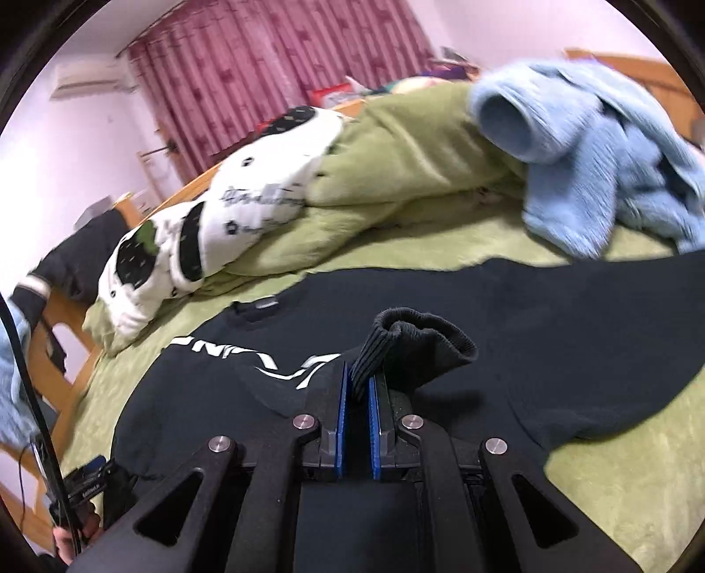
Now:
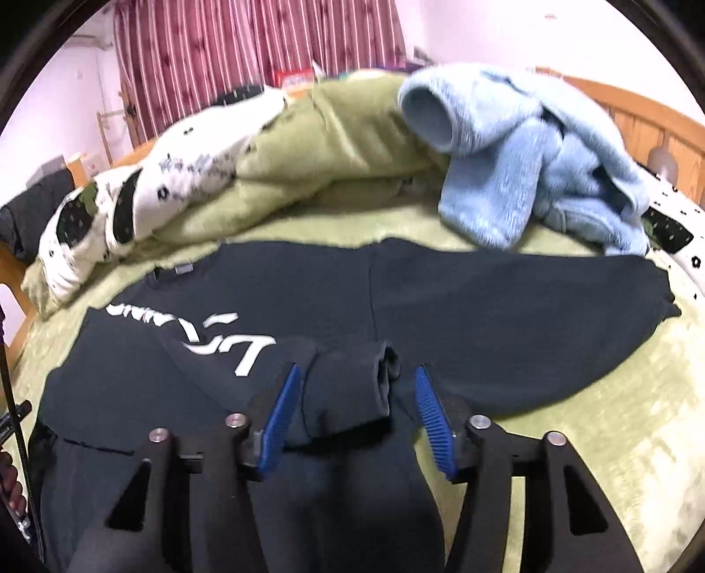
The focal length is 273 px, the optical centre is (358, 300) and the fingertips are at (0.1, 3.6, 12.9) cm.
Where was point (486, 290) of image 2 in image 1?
[589, 307]
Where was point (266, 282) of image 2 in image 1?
[366, 315]
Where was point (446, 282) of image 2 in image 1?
[552, 302]
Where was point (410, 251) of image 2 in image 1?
[512, 271]
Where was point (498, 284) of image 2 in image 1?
[598, 299]
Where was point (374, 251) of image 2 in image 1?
[478, 274]
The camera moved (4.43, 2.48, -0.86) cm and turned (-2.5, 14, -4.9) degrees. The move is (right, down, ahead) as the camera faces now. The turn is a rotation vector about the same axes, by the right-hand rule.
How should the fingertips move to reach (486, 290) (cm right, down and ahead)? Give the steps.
Match in image 1: (589, 307)
Lens distortion: too large to triangulate
Estimated depth ≈ 26.8 cm
Right of the camera ≈ 13.7 cm
Down from the camera ≈ -1.0 cm
Offset = (right, down, depth) - fingertips = (13.7, -1.0, 26.8) - (0.1, 3.6, 12.9) = (13.6, -4.6, 13.9) cm
If I closed now, would that point be between the fingertips? no
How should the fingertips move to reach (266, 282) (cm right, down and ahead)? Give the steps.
Match in image 1: (366, 315)
Lens distortion: too large to triangulate
Estimated depth ≈ 32.8 cm
Right of the camera ≈ -11.5 cm
Down from the camera ≈ -2.3 cm
Offset = (right, down, depth) - fingertips = (-11.5, -2.3, 32.8) - (0.1, 3.6, 12.9) = (-11.6, -5.9, 19.9) cm
If I closed now, would that point be between the fingertips? no
